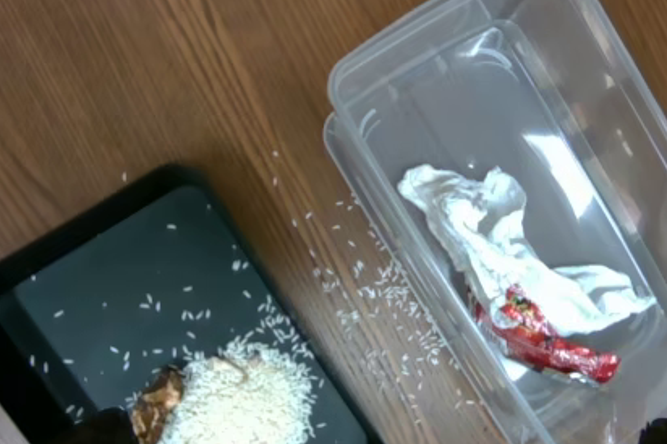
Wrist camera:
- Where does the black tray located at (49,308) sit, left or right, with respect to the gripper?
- I'm going with left.
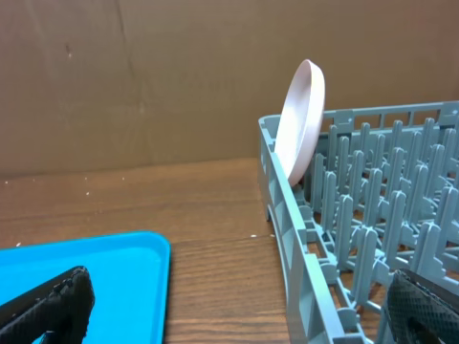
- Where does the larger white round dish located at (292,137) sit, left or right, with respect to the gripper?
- I'm going with right.
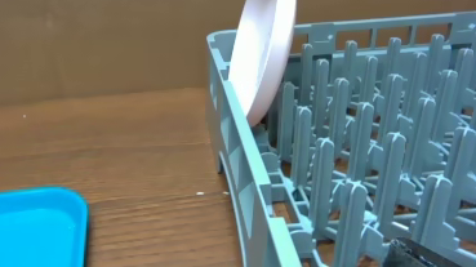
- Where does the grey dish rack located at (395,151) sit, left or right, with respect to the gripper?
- I'm going with right.
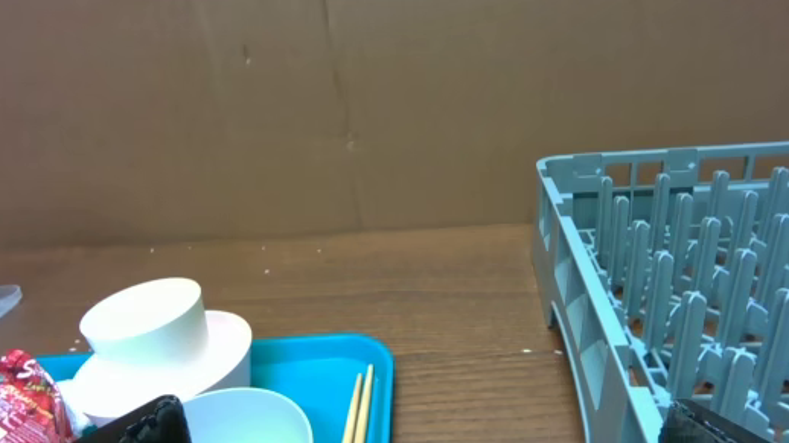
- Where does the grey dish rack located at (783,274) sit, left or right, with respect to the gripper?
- I'm going with right.
